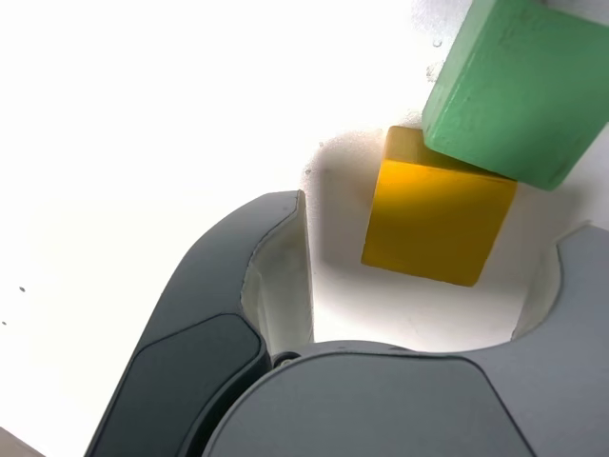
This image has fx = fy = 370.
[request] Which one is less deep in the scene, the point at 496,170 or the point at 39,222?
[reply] The point at 496,170
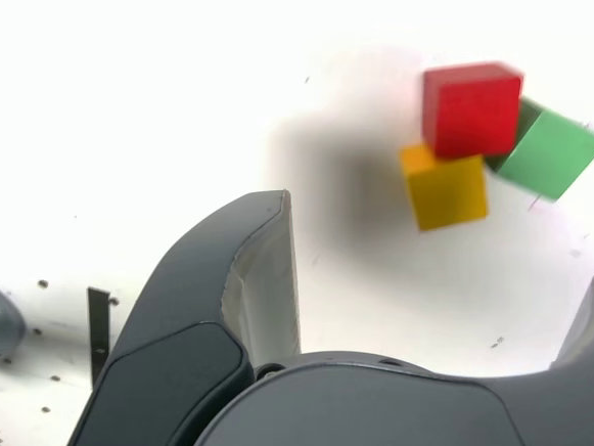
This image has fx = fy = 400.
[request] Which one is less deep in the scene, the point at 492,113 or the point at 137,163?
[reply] The point at 492,113
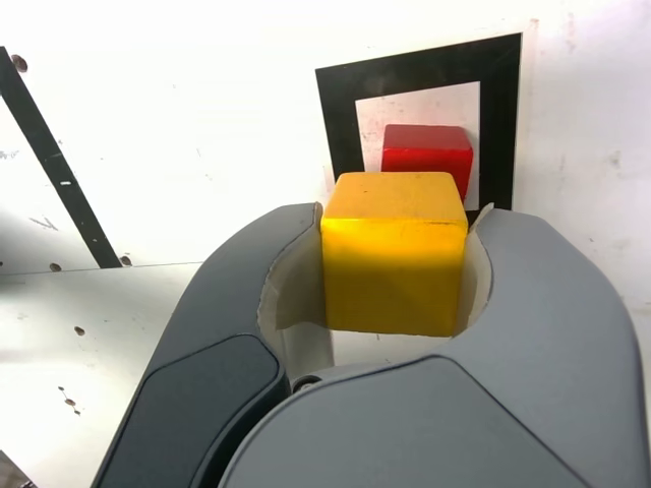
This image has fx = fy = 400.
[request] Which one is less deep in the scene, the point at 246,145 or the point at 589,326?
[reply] The point at 589,326
